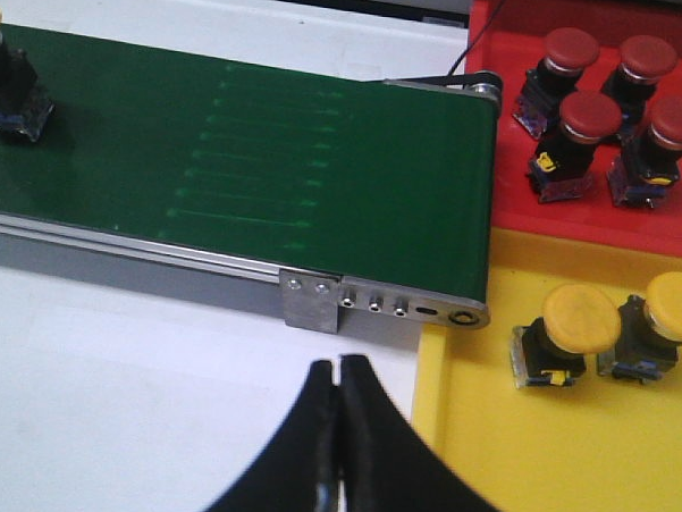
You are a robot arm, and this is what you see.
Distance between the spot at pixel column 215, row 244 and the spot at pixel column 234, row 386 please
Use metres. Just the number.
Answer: 0.091
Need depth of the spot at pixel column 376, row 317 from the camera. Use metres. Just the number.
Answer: 0.363
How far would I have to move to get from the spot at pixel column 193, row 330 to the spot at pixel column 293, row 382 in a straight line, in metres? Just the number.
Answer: 0.072
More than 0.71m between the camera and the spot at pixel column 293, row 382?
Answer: No.
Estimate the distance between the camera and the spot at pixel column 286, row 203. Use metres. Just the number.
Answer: 0.320
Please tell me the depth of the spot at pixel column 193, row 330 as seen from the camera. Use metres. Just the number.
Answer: 0.354
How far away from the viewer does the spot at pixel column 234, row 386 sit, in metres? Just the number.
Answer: 0.336
